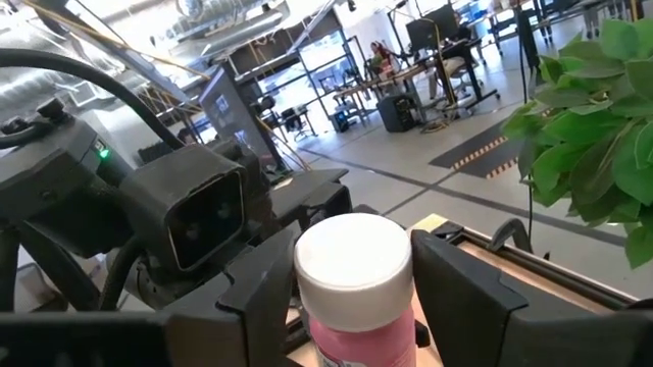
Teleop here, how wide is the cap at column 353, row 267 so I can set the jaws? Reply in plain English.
Somewhere near 3.3 centimetres.
